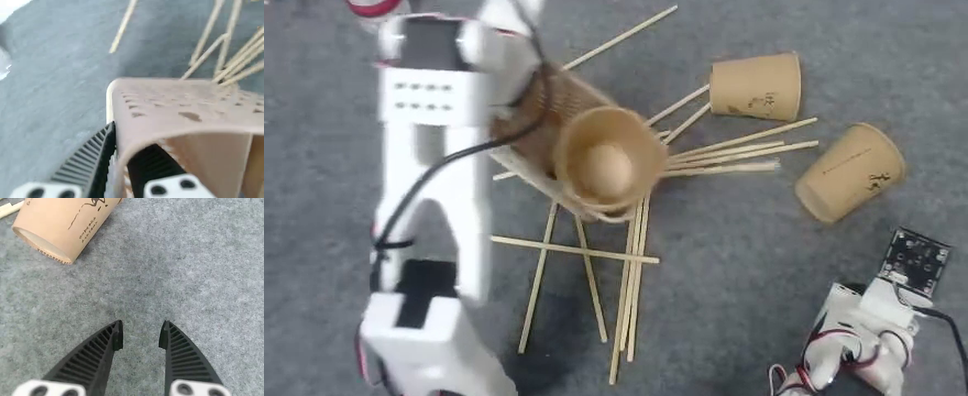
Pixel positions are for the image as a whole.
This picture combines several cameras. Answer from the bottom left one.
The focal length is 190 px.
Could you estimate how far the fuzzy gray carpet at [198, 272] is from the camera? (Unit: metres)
Approximately 0.200 m

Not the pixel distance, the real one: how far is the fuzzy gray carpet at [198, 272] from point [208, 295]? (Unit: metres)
Approximately 0.028 m

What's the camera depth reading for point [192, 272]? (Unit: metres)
Approximately 0.199 m

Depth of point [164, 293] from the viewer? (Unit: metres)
Approximately 0.188 m

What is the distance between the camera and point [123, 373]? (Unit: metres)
Approximately 0.160 m

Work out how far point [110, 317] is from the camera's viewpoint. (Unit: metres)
Approximately 0.175 m

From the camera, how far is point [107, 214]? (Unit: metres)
Approximately 0.175 m

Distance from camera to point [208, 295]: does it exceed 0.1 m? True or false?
True

